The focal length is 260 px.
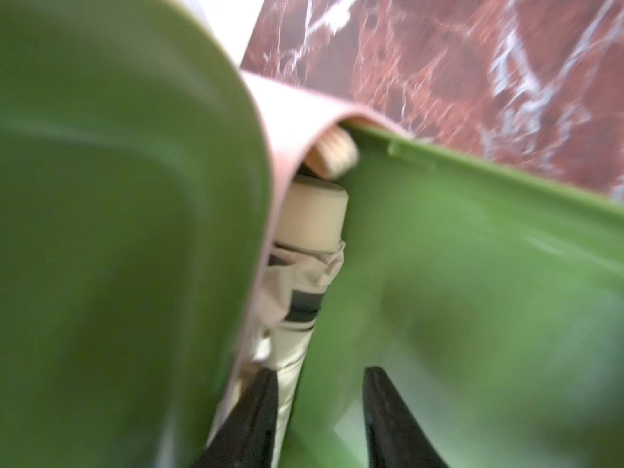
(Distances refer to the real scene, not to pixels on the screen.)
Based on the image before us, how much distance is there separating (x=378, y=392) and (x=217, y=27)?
1.203 feet

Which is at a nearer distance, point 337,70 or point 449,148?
point 449,148

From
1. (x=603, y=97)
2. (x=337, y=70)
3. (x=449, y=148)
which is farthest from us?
(x=337, y=70)

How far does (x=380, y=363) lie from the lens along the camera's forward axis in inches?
4.85

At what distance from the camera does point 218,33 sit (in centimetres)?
30.4

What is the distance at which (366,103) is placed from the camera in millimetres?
200

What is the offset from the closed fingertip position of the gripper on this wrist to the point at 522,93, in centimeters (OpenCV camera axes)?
(11.2, -12.2, 4.3)

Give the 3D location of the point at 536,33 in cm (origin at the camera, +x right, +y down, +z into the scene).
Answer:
(11.8, -9.9, 13.3)

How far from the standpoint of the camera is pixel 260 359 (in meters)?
0.092

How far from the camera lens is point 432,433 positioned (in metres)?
0.115

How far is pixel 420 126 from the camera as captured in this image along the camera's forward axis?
175 millimetres

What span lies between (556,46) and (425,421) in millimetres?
183

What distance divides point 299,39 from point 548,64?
0.191m

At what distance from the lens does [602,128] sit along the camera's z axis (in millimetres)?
120

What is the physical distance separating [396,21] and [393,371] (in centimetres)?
20.8

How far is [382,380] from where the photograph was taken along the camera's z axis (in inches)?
3.24

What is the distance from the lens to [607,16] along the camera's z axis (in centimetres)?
11.7

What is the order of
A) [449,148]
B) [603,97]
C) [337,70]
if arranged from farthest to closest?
[337,70], [449,148], [603,97]

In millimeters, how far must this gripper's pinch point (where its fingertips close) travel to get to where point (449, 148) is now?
149

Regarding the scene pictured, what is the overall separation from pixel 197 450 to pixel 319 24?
27.2cm

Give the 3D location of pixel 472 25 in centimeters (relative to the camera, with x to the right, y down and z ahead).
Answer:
(9.5, -11.5, 15.1)

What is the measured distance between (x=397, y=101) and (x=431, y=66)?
2.7 centimetres

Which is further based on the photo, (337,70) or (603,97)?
(337,70)

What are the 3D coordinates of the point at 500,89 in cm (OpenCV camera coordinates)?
(10.7, -7.7, 14.5)
